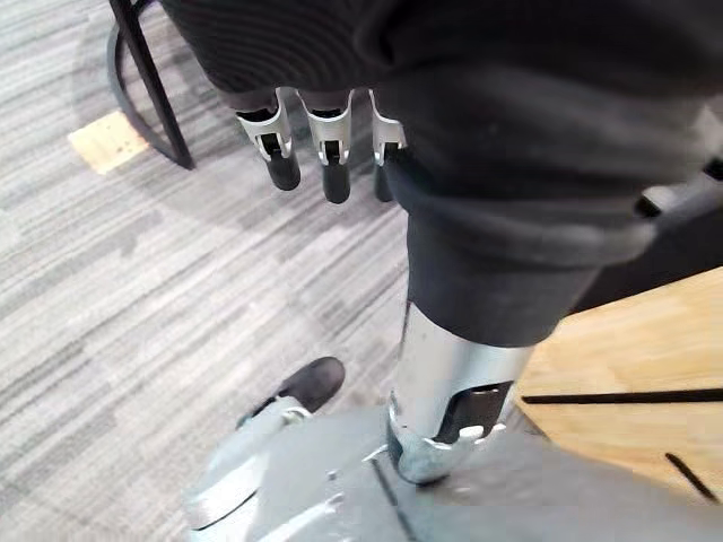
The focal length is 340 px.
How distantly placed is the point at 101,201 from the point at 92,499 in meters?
0.484

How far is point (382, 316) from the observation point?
0.640 metres

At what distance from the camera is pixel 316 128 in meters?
0.147

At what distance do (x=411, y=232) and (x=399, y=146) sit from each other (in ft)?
0.321

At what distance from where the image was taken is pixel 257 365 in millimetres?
575

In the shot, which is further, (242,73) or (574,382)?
(574,382)

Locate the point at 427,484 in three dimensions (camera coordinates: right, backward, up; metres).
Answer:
(0.020, -0.121, -0.072)

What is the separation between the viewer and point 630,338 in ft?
1.132

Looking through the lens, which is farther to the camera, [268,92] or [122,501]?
[122,501]

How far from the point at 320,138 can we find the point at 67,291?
633mm

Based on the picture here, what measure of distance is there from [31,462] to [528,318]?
2.325 ft

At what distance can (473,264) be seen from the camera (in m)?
0.066

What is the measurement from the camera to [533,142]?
1.96 inches

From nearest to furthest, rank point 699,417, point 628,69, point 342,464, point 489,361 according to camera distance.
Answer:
1. point 628,69
2. point 489,361
3. point 342,464
4. point 699,417

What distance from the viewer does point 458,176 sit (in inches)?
2.38

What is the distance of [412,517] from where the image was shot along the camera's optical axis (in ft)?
0.361

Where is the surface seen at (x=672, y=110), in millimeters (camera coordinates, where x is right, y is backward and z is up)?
(40, -46, 23)

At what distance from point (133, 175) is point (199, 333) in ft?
1.105

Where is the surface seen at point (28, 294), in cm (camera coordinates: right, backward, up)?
(-55.5, -55.2, -2.1)

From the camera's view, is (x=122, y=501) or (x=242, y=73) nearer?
(x=242, y=73)

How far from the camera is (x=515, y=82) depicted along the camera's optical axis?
4.7 centimetres

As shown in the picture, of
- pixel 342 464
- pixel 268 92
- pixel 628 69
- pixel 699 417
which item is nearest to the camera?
pixel 628 69

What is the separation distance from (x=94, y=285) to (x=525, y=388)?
2.443ft
